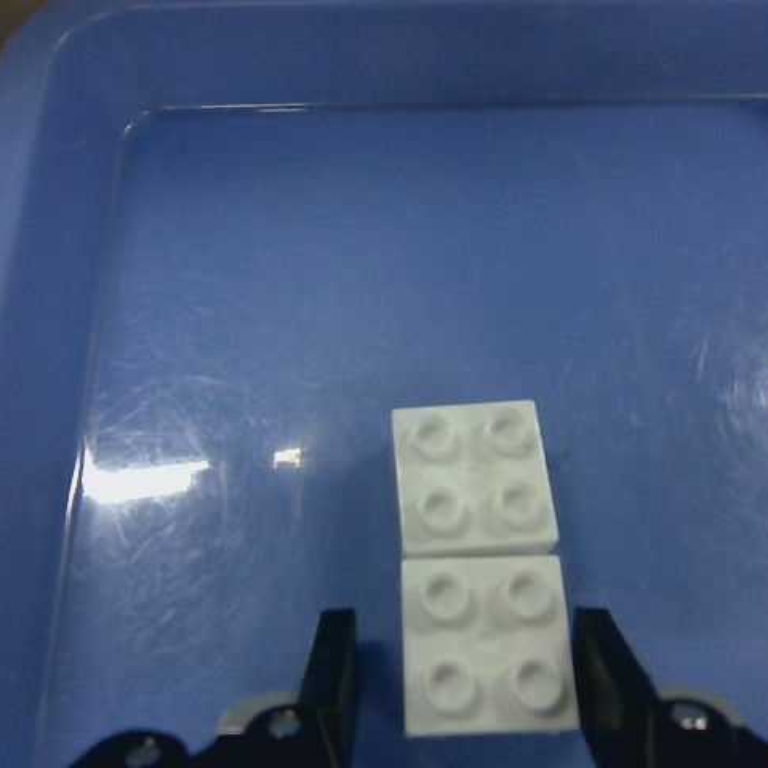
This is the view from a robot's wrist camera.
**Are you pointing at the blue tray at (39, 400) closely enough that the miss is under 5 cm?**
no

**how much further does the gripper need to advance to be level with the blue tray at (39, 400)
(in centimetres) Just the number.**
1.5

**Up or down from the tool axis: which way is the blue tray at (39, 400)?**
up

